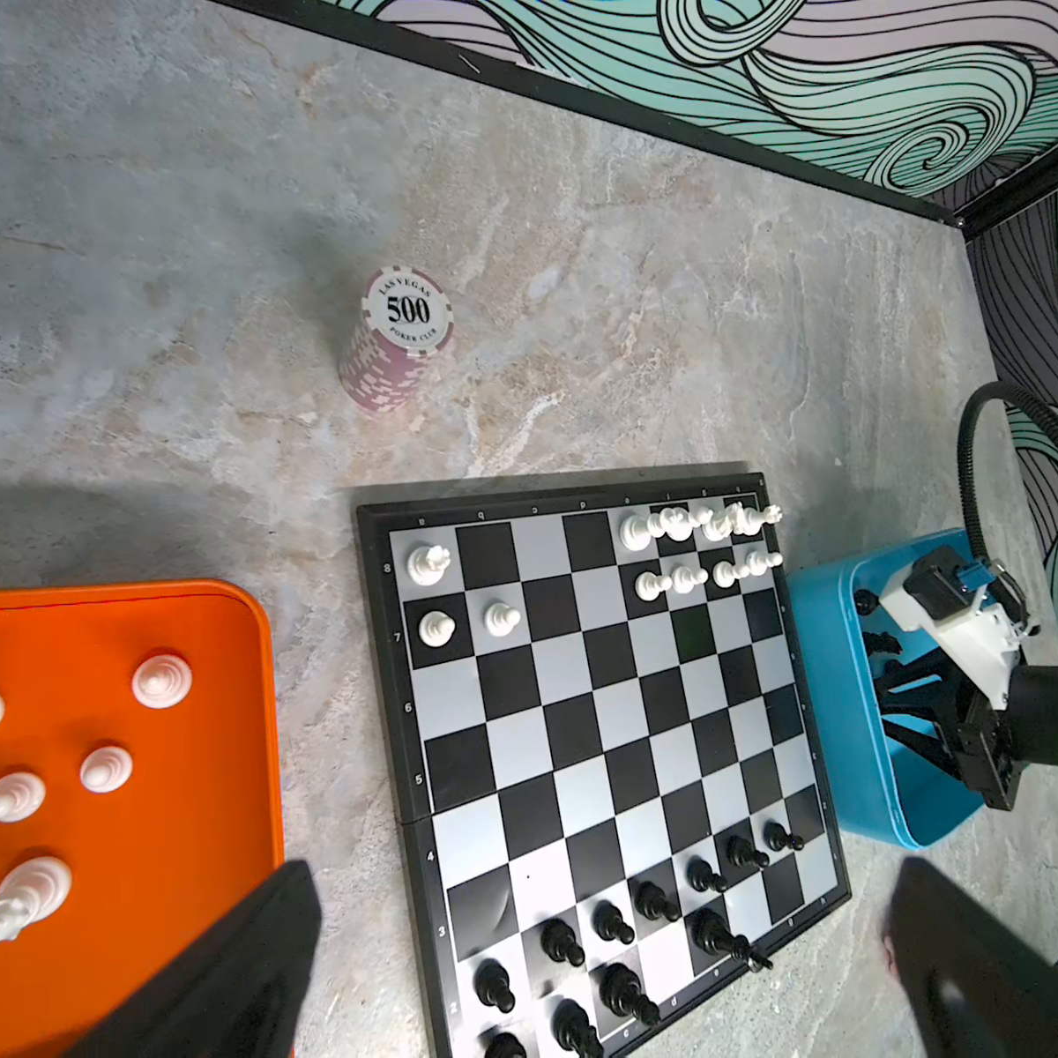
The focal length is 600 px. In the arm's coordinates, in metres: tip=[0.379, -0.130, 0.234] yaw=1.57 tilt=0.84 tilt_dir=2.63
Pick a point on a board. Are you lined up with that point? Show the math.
Board: pixel (595, 743)
Going straight down, the gripper lands at: (370, 761)
Offset right in the image ≈ 0.115 m
Offset up in the image ≈ 0.004 m
Image right, in the arm's axes = (cos(yaw), sin(yaw)) = (cos(1.57), sin(1.57)) = (0.001, 1.000)
Image up, in the arm's axes = (-sin(yaw), cos(yaw)) = (-1.000, 0.001)
Move = offset right * image right + offset up * image up = 0.115 * (0.001, 1.000) + 0.004 * (-1.000, 0.001) = (-0.004, 0.115) m
Goal = tip + move = (0.379, -0.130) + (-0.004, 0.115) = (0.375, -0.015) m
Distance to move = sqrt((-0.004)^2 + 0.115^2) = 0.115 m
Lined up (within 0.02 m)? 0.115 >= 0.02, so no
